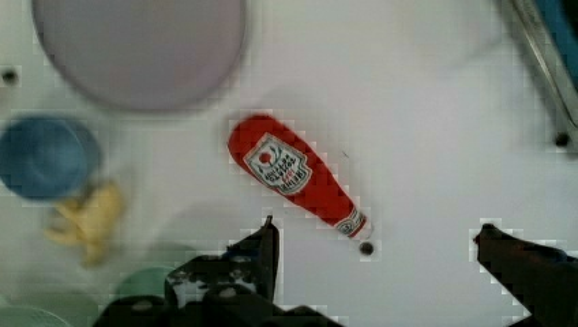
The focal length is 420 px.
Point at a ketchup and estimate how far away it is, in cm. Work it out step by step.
Pixel: (271, 153)
Opposite edges: (237, 127), (371, 230)
Size in the image = √((371 - 237)² + (230 - 127)²) = 169 px
Actual size ≈ 19.0 cm
Distance from the camera = focal length · actual size / size in the image = 420 · 19.0 / 169 = 47.2 cm
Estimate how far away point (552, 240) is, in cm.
49.2
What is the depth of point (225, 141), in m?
0.470
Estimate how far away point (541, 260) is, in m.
0.130
